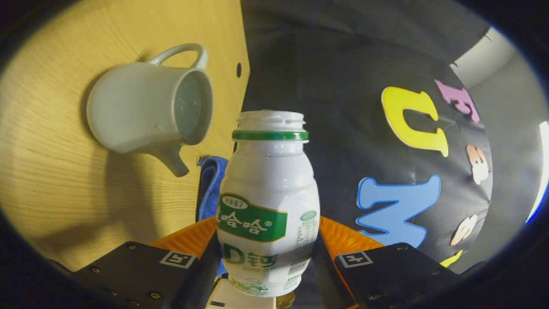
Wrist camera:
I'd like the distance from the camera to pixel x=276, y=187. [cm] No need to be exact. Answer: 8 cm
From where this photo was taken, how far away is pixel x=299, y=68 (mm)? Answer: 525 mm
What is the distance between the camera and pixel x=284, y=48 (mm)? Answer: 496 mm
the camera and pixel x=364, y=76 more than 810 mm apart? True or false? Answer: false
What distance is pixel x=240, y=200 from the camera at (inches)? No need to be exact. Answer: 3 in
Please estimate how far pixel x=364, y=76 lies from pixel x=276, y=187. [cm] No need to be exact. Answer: 63 cm
